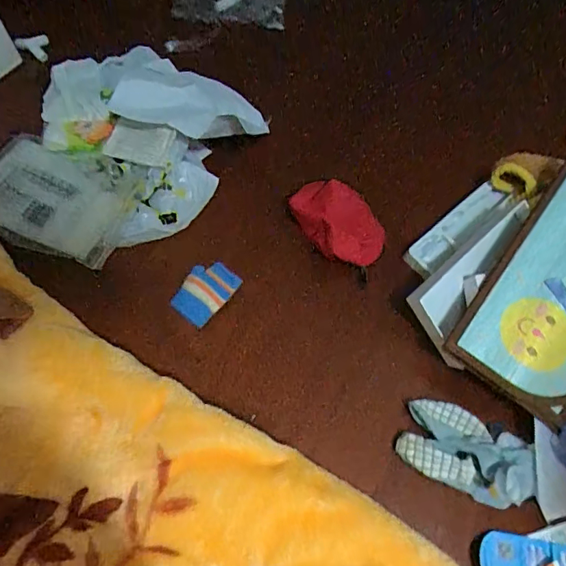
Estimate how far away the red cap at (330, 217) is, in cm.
61.9
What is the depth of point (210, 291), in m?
0.574
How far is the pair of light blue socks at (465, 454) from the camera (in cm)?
50.8
